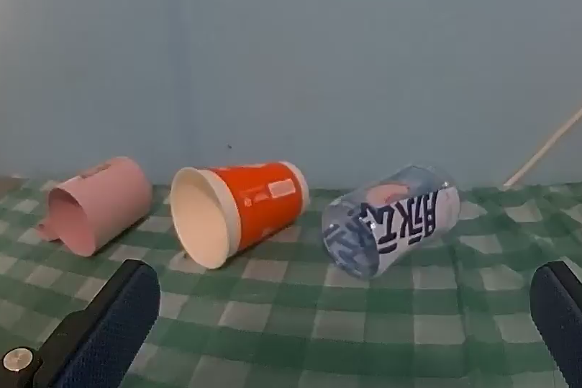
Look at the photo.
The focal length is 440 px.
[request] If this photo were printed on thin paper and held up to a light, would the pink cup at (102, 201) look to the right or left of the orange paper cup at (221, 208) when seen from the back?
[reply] right
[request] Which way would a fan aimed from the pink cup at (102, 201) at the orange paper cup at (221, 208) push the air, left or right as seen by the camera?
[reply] right
